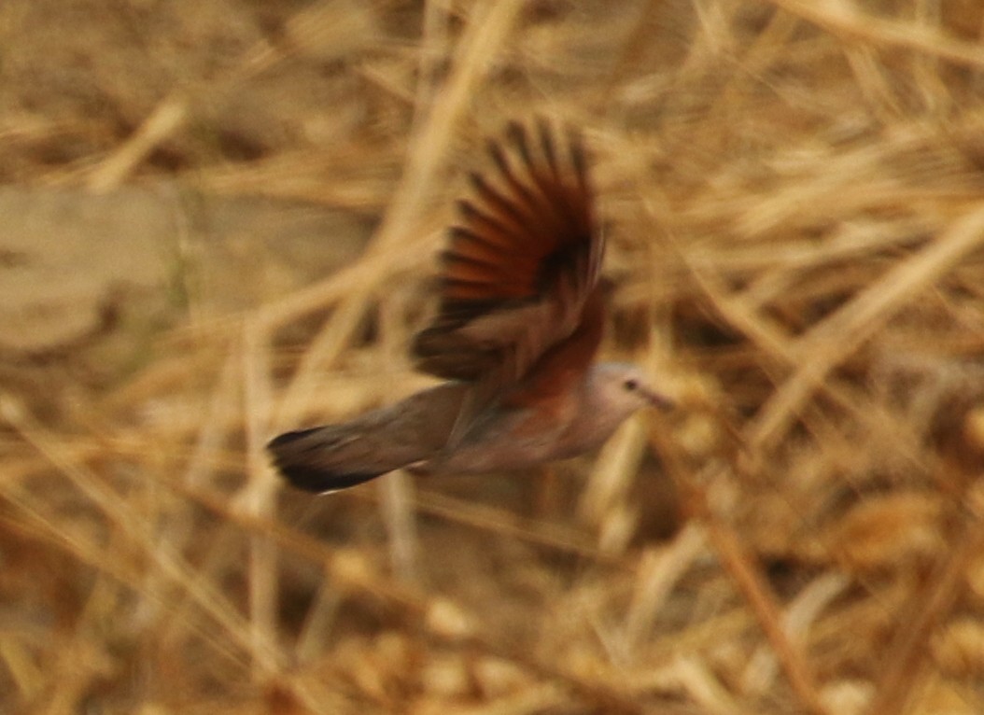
depth to the bird in flight at (498, 335) - 100cm
